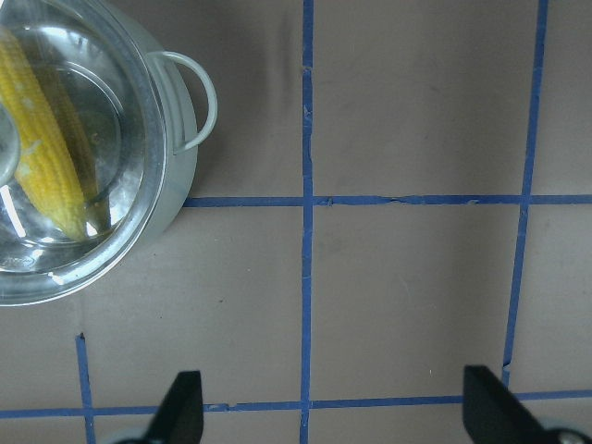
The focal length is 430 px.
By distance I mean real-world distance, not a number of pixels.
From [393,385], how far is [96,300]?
0.34 meters

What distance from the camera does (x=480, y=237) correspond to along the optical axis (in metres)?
0.47

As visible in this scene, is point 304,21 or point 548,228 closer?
point 304,21

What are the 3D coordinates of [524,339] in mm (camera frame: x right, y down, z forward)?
(261, 136, 494)

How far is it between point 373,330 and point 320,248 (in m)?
0.11

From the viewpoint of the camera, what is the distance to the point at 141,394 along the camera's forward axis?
1.574 ft

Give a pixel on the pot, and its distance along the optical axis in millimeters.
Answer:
[180,176], 351 millimeters

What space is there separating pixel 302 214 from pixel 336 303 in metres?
0.11

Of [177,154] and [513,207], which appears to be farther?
[513,207]

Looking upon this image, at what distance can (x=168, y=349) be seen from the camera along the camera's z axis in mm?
472

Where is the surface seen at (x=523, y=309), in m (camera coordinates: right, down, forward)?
(0.255, 0.099, 0.487)

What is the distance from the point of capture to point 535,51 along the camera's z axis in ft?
1.43

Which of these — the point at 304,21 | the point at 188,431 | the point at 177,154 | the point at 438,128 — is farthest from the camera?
the point at 438,128

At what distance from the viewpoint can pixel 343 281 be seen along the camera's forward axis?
469 mm

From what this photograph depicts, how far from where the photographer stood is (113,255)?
30.7 centimetres

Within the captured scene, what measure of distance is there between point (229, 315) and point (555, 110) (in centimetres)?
40.7

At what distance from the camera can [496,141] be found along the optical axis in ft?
1.48

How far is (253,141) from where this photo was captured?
43.6 centimetres
